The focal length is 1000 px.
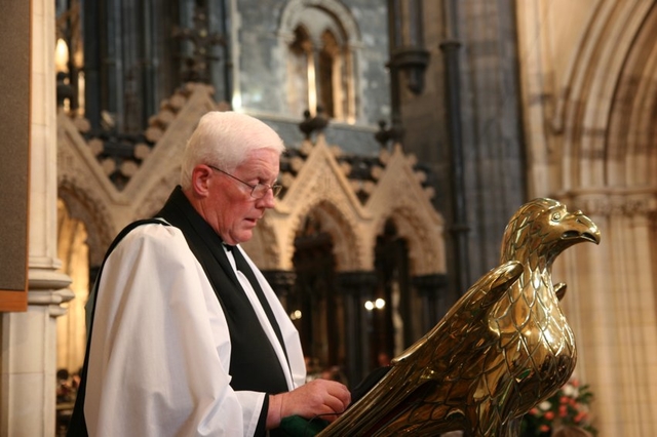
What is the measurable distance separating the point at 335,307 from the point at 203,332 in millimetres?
8985

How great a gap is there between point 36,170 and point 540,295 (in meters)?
1.77

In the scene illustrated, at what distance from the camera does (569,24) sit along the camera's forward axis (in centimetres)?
825

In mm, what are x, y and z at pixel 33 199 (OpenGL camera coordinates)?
(-896, 58, -3020)

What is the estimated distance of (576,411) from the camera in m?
7.50

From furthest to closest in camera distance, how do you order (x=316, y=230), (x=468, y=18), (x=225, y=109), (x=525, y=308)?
(x=316, y=230)
(x=468, y=18)
(x=225, y=109)
(x=525, y=308)

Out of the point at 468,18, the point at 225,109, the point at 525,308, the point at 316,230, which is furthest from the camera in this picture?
the point at 316,230

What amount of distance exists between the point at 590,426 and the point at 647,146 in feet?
7.50

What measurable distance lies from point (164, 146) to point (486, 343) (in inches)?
220

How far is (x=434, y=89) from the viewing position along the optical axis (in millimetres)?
8742

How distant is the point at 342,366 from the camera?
920cm

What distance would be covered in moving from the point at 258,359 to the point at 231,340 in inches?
2.9

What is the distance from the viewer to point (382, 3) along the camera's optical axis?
19.1 meters

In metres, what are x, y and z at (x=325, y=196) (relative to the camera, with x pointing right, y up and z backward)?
(-0.02, 0.17, -7.80)

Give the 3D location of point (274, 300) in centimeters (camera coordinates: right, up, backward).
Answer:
(-13, -20, -242)

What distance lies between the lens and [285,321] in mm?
2416

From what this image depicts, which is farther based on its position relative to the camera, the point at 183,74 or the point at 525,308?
the point at 183,74

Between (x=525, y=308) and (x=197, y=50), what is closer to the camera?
(x=525, y=308)

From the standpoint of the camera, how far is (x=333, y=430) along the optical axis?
71.6 inches

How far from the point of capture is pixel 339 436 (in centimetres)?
181

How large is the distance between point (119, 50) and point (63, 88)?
268 inches

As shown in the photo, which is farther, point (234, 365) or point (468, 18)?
point (468, 18)

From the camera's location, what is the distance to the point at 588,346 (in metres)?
7.97
